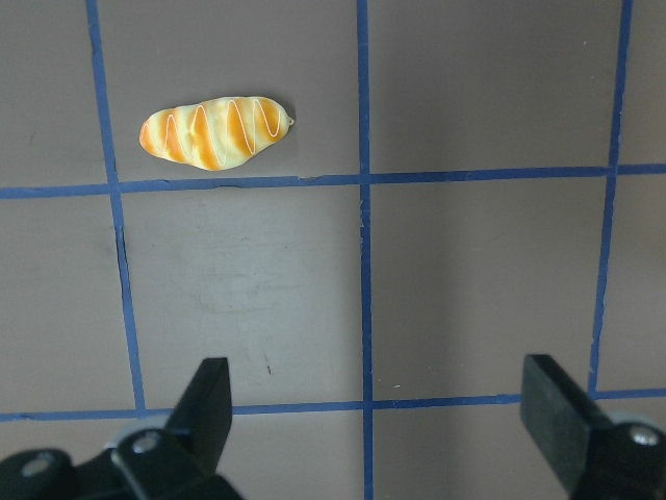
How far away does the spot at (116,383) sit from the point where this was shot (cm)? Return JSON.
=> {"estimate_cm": 50.4}
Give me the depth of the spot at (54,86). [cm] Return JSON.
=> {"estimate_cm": 44.0}
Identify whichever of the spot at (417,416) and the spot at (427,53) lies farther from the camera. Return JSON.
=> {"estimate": "spot at (417,416)"}
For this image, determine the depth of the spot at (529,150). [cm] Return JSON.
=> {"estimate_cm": 46.1}
